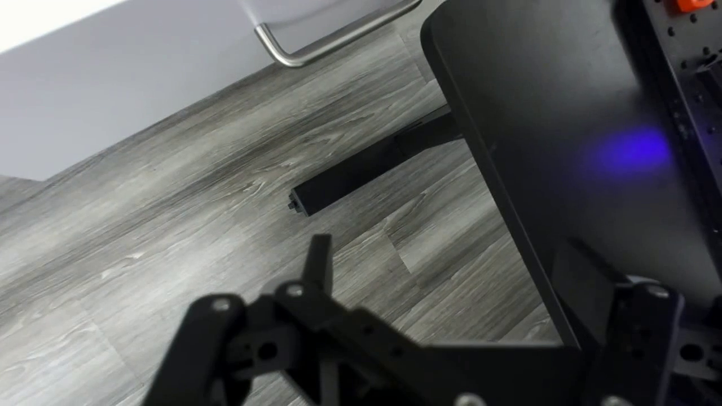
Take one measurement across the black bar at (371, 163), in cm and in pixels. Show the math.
True size ≈ 7.1 cm
Edges: (364, 149), (378, 176)
Apparent size = √((378 − 364)² + (176 − 149)²) = 30 px
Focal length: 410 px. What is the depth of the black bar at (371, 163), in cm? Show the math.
Distance from the camera = focal length × true size / apparent size = 410 × 7.1 / 30 = 97.0 cm
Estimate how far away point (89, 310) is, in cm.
82.3
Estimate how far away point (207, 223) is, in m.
0.91
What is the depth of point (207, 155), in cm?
91.4
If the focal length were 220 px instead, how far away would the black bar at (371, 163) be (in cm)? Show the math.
Distance from the camera = focal length × true size / apparent size = 220 × 7.1 / 30 = 52.1 cm
